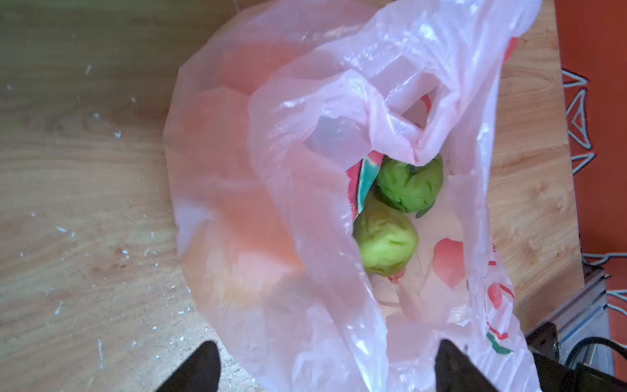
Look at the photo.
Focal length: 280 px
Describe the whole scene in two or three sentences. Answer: A thin plastic bag lies open on a wooden surface, with two rounded green items visible inside it. Dark gripper fingers reach in from the bottom edge of the photo. A reddish-orange area with pale line patterns is visible on the right.
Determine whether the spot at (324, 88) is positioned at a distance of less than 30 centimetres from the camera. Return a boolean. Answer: True
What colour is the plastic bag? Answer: Pale pink
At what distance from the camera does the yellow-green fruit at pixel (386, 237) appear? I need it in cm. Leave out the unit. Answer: 24
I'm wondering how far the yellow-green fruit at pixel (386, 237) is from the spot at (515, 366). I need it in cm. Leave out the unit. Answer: 13
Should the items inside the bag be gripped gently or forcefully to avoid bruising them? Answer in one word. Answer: Gently
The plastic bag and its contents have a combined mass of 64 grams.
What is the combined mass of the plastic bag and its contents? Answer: The bag and its contents have a combined mass of 64 grams.
